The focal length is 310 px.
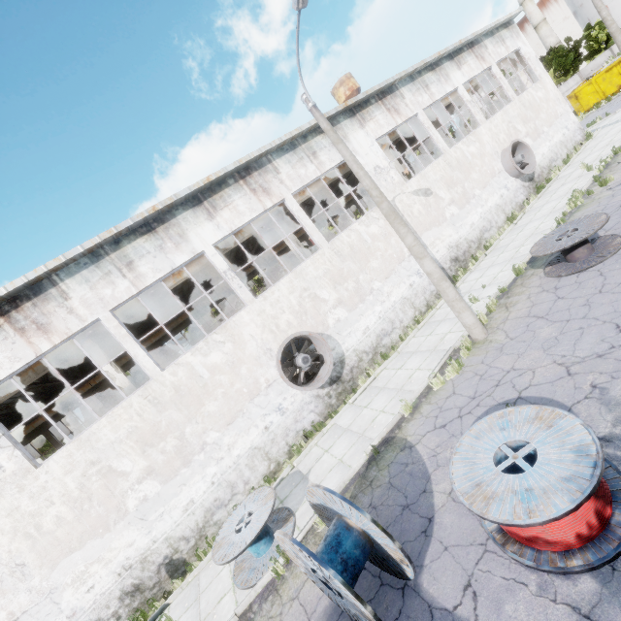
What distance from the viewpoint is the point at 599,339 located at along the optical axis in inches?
260

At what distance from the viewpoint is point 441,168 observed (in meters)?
16.6

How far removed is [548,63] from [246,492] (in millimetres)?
58767

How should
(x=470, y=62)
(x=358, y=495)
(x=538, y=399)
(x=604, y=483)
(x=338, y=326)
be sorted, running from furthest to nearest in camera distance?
(x=470, y=62) → (x=338, y=326) → (x=358, y=495) → (x=538, y=399) → (x=604, y=483)

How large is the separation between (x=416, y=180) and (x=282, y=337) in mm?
10735

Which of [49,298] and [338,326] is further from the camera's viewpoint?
[338,326]

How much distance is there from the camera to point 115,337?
1024 centimetres

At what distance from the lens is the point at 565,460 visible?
162 inches

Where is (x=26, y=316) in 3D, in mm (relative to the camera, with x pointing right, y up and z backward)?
(-8576, -191, -9383)

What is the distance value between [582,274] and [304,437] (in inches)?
407

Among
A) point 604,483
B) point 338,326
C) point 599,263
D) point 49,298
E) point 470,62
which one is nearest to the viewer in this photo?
point 604,483

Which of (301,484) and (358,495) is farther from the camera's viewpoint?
(301,484)

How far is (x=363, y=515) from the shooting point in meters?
4.53

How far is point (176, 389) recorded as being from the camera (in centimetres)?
1047

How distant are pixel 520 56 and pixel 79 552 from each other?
35680mm

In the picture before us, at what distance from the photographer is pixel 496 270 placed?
13.4 m

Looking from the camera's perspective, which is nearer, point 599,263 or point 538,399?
point 538,399

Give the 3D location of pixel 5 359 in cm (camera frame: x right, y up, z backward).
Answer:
(-889, -143, -905)

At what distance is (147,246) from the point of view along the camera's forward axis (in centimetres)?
1088

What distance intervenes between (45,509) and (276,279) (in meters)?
24.8

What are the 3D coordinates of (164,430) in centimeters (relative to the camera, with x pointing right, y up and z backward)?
(-478, -392, -1016)

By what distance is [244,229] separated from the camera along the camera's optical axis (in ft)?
50.1

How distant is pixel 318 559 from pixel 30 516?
9.45 meters
